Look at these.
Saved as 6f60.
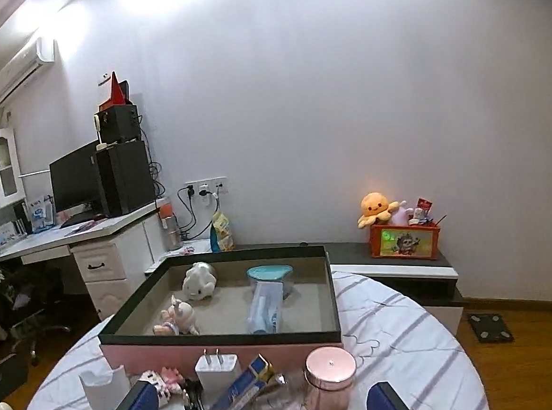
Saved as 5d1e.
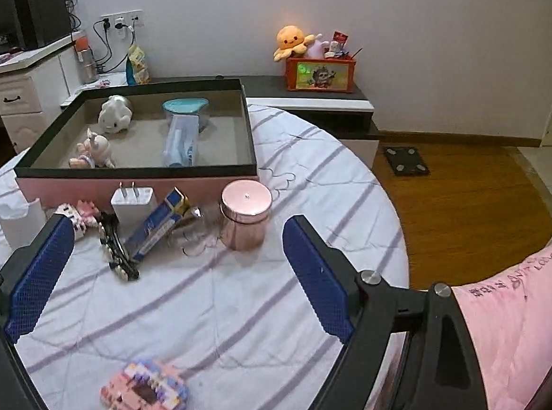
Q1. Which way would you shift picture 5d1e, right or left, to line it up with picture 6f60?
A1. right

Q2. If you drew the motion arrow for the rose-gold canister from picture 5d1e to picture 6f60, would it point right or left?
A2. right

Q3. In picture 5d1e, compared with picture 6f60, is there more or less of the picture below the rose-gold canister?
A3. more

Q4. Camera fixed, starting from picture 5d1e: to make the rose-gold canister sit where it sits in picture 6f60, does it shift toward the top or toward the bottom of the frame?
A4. toward the bottom

